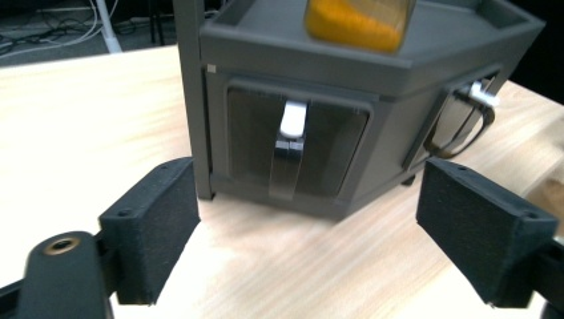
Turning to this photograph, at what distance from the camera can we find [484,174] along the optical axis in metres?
0.287

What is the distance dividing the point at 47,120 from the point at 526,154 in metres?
0.515

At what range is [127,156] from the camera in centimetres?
26.4

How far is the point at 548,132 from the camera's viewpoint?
0.371 metres

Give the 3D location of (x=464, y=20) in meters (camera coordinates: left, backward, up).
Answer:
(-0.196, -0.307, 0.150)

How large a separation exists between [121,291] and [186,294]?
11.1 cm

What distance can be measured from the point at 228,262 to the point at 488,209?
0.152 meters

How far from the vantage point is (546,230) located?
6.4cm

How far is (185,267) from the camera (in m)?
0.178

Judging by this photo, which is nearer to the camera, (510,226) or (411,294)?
(510,226)

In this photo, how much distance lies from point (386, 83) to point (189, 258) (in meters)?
0.157

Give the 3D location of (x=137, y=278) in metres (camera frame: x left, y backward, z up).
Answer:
(0.034, -0.067, -0.028)

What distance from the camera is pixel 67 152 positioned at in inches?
10.15

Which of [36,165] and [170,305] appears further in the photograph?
[36,165]

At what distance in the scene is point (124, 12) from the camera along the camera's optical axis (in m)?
2.228

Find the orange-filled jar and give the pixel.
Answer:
[358,20]

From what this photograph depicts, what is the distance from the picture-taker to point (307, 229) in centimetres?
21.1

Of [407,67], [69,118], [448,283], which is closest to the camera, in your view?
[407,67]
